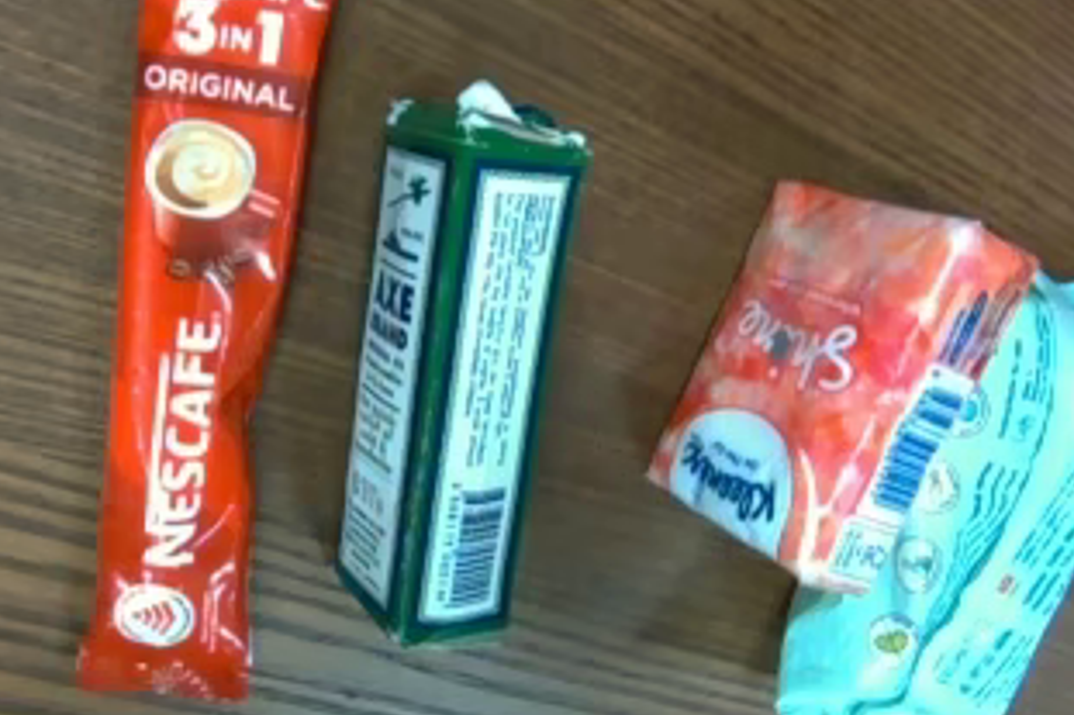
1. If the photo were flipped upside down, which of the teal packet located at <913, 651> or the green pack would end up nearer the bottom edge? Format: JSON
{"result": "the green pack"}
2. To help a person at the camera spot the teal packet located at <913, 651>, should I tell them it's left or right of the green pack? Format: JSON
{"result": "right"}
3. True or false: from the camera, it is false that the green pack is left of the teal packet located at <913, 651>? Format: JSON
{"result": "false"}
